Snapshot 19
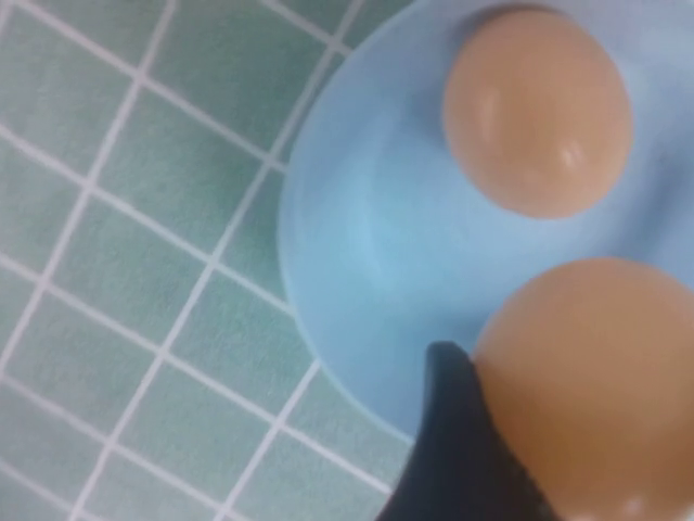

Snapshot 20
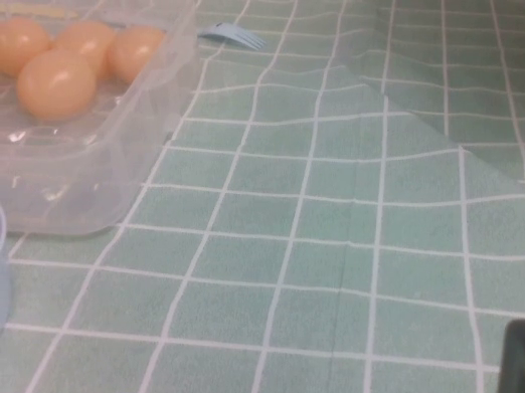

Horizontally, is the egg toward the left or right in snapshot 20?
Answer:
Left.
